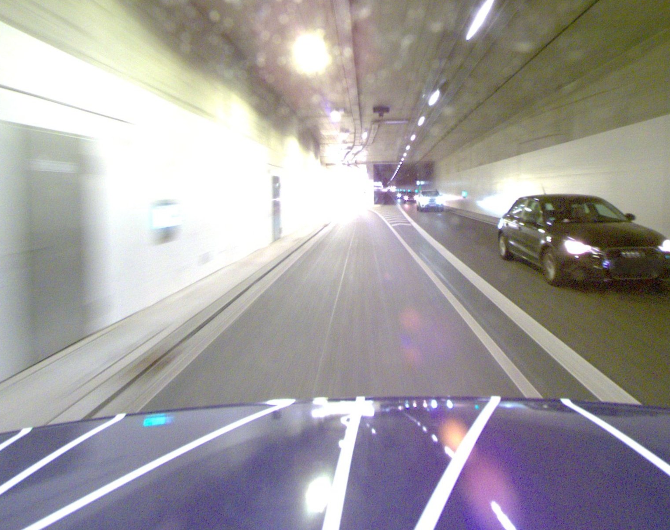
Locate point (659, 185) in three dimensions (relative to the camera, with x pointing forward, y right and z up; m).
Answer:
(8.20, 7.24, 1.73)

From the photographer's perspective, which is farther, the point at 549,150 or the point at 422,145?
the point at 422,145

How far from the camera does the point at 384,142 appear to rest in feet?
84.6

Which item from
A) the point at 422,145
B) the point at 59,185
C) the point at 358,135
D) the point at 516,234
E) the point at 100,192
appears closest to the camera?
the point at 59,185

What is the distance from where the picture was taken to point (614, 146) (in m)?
9.68

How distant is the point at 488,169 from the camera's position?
2215 centimetres

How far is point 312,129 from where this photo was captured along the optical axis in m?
20.5

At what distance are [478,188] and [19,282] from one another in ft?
80.8

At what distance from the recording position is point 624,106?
9.07 metres

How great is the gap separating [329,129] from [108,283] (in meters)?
17.1

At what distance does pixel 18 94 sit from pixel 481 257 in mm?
9272

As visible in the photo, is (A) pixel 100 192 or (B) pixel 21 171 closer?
(B) pixel 21 171

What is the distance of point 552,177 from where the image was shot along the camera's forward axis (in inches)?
534

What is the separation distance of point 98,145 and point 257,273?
4.68 meters

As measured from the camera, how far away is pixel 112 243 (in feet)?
16.6

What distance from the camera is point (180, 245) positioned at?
6.81 meters

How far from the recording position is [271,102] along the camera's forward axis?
12.5 metres

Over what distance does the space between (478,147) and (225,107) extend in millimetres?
20152

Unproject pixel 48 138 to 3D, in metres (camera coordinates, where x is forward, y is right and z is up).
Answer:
(3.91, -2.75, 1.24)

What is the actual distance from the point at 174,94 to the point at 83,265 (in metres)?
3.19

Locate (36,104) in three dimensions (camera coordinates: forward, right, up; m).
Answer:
(3.73, -2.77, 1.50)

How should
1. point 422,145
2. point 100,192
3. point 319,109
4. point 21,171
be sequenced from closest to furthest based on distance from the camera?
point 21,171 < point 100,192 < point 319,109 < point 422,145
